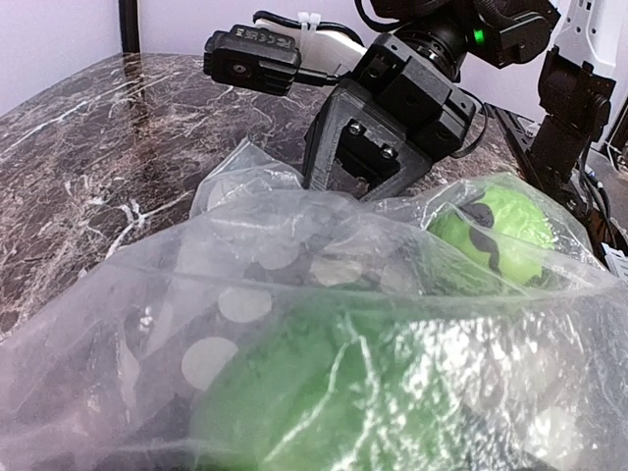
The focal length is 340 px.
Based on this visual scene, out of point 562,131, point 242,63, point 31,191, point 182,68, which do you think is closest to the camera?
point 242,63

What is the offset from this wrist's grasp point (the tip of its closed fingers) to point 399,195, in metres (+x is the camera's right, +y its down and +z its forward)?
(0.046, -0.075, 0.077)

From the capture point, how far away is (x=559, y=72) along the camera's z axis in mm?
258

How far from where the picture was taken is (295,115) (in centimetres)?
35.6

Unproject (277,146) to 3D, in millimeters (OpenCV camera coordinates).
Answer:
(-26, -83, 302)

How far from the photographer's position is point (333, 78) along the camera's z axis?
0.608 ft

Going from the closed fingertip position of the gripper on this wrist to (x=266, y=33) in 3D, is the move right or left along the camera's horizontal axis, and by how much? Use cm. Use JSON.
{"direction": "left", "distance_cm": 2.4}

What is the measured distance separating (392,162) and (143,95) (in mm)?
353

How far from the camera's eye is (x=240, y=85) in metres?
0.186

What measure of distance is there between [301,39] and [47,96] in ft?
1.475

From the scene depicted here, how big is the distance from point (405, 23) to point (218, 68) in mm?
130

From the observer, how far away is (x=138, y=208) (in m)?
0.225

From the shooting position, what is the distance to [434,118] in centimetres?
15.2

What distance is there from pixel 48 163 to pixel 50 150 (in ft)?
0.092

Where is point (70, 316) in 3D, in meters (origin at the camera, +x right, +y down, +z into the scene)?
(-0.132, 0.045, 0.154)

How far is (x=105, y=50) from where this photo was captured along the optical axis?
1.737 feet

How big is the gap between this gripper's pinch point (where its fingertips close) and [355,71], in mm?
171

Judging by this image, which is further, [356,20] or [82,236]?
[356,20]

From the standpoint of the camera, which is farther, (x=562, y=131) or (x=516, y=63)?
(x=562, y=131)

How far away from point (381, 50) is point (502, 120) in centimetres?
43.6

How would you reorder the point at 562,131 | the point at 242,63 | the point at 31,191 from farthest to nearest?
the point at 562,131, the point at 31,191, the point at 242,63

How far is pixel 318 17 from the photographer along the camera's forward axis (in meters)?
0.165

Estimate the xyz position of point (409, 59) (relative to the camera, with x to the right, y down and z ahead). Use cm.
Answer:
(5.2, -8.8, 14.6)

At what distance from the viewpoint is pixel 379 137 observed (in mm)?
167

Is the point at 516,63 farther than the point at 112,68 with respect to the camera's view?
No

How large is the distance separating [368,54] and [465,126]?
63 millimetres
